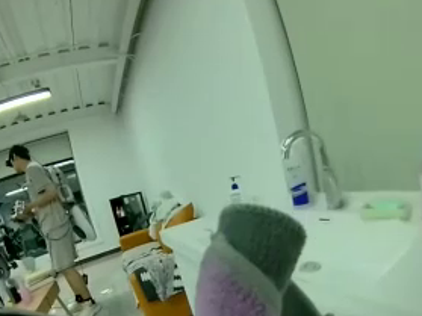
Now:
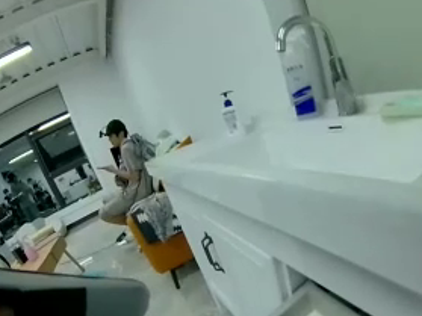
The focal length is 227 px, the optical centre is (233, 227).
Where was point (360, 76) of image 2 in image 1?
[347, 172]
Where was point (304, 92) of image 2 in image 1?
[300, 188]
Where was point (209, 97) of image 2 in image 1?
[216, 176]
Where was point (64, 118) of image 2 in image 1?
[68, 163]
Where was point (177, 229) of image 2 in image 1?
[179, 289]
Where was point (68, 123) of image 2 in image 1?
[72, 168]
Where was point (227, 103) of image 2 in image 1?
[234, 186]
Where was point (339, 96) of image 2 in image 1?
[328, 189]
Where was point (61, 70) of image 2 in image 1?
[72, 117]
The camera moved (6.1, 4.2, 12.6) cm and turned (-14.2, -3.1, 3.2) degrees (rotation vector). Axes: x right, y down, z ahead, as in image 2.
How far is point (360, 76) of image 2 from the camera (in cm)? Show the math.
In image 1: (347, 172)
Lens distortion: too large to triangulate
Depth by eye ≈ 61.6 cm
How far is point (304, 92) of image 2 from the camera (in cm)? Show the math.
In image 1: (300, 188)
Lens distortion: too large to triangulate
Depth by eye ≈ 55.5 cm
